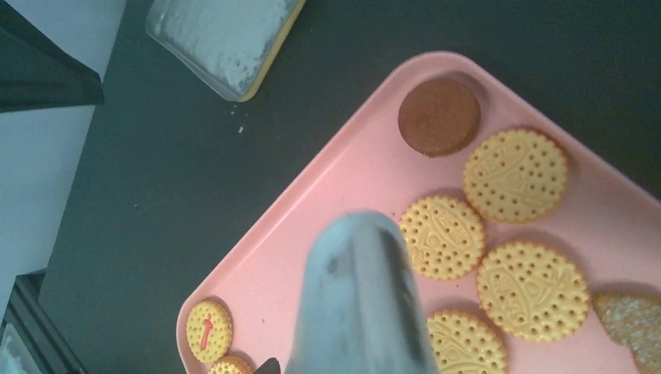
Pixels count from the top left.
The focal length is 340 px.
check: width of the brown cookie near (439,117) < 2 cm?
nope
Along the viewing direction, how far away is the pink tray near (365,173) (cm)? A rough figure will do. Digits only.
22
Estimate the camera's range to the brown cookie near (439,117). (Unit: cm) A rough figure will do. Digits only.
19
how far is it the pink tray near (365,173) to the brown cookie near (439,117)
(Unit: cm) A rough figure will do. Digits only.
6
